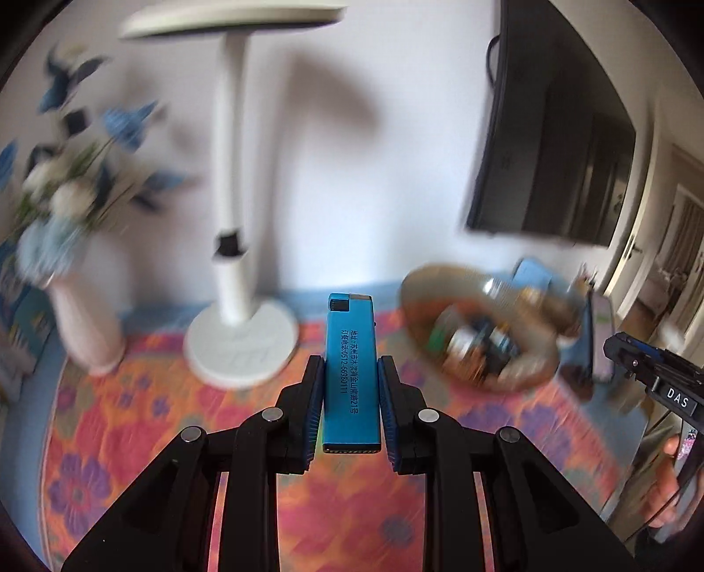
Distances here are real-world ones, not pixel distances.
how far pixel (184, 395) from pixel (280, 233)
Reply in plain English.
Answer: The distance is about 27.0 cm.
how far pixel (458, 194) from pixel (225, 364)
Reply in plain English.
Answer: The distance is about 48.5 cm.
how far pixel (295, 314) from pixel (133, 401)
Reply in plain English.
Answer: The distance is about 27.0 cm.
From where this photo was taken, how far away is pixel (458, 194)? Reply in plain English.
Answer: Maybe 46.6 cm.
